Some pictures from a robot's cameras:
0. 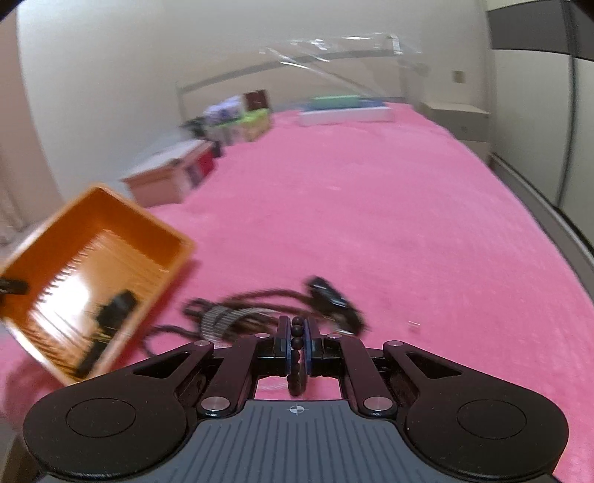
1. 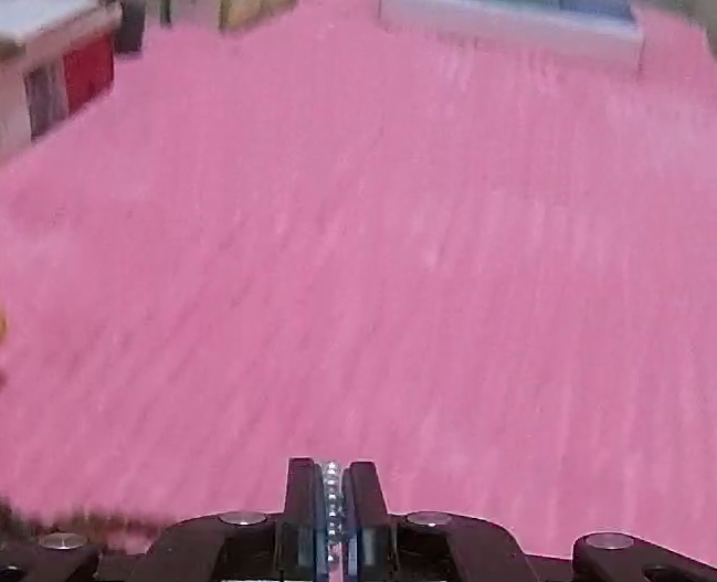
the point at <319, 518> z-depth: 0.10 meters.
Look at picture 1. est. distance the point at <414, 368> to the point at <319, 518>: 0.35 meters.
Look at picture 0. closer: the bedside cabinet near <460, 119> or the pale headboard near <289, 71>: The bedside cabinet.
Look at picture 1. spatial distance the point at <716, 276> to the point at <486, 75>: 0.45 meters.
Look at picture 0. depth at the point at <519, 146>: 1.22 meters.
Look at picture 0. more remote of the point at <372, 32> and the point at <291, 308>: The point at <372, 32>.
